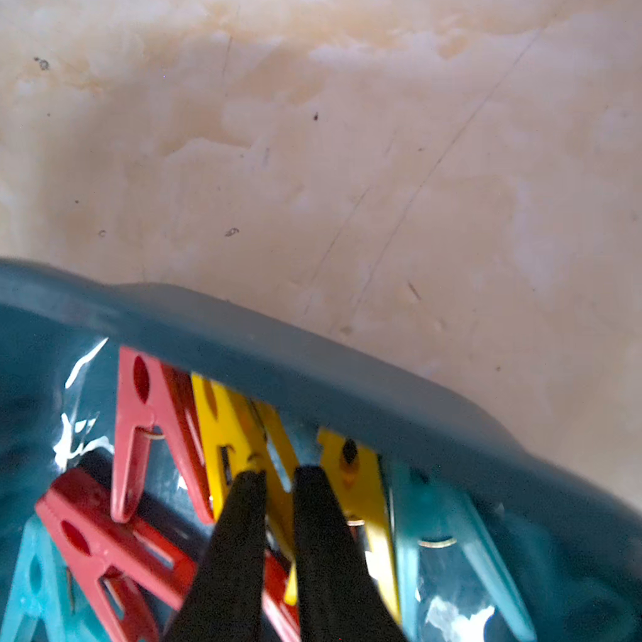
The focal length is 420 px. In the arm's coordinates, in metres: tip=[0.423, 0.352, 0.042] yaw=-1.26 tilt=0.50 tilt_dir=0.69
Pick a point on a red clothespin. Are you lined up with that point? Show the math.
Red clothespin: at (117, 557)
Going straight down, the gripper lands at: (297, 492)
Gap right in the picture ≈ -0.053 m
Gap up in the picture ≈ -0.026 m
Picture right, in the arm's axes = (cos(yaw), sin(yaw)) = (cos(-1.26), sin(-1.26)) = (0.306, -0.952)
Picture up, in the arm's axes = (-sin(yaw), cos(yaw)) = (0.952, 0.306)
Move = gap right × picture right + gap up × picture up = -0.053 × (0.306, -0.952) + (-0.026) × (0.952, 0.306) = (-0.041, 0.042) m
Goal = tip + move = (0.423, 0.352) + (-0.041, 0.042) = (0.382, 0.394) m
Distance to move = √((-0.041)² + 0.042²) = 0.059 m
Lined up (within 0.02 m)? 0.059 ≥ 0.02, so no
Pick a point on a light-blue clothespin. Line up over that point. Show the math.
Light-blue clothespin: at (38, 602)
Going straight down, the gripper lands at: (297, 492)
Gap right in the picture ≈ -0.080 m
Gap up in the picture ≈ -0.044 m
Picture right, in the arm's axes = (cos(yaw), sin(yaw)) = (cos(-1.26), sin(-1.26)) = (0.306, -0.952)
Picture up, in the arm's axes = (-sin(yaw), cos(yaw)) = (0.952, 0.306)
Move = gap right × picture right + gap up × picture up = -0.080 × (0.306, -0.952) + (-0.044) × (0.952, 0.306) = (-0.066, 0.063) m
Goal = tip + move = (0.423, 0.352) + (-0.066, 0.063) = (0.357, 0.415) m
Distance to move = √((-0.066)² + 0.063²) = 0.091 m
Already lined up (within 0.02 m)? 0.091 ≥ 0.02, so no
